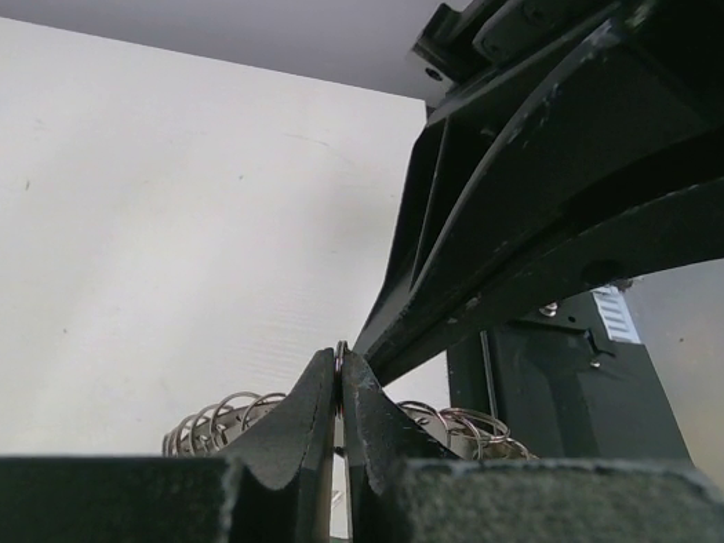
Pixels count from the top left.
range to the spot at <639, 141> (centimeters)	8.9
estimated depth of the spot at <141, 250> (centimeters)	40.8
real distance the spot at <721, 212> to the spot at <582, 188> (centimeters)	2.3
depth reading for the spot at <337, 101> (centimeters)	63.1
the spot at <684, 241> depth value (centimeters)	10.2
measured depth of the spot at <665, 313> (centimeters)	47.6
the spot at <721, 212> distance from lens (centimeters)	9.3
depth of the spot at <582, 188> (centimeters)	10.3
